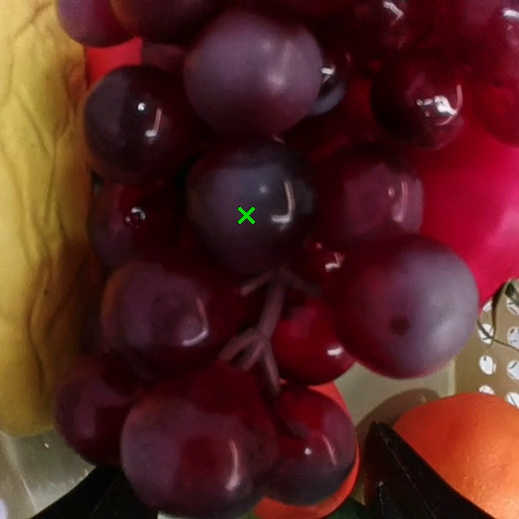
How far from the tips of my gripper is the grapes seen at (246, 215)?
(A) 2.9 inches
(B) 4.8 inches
(A)
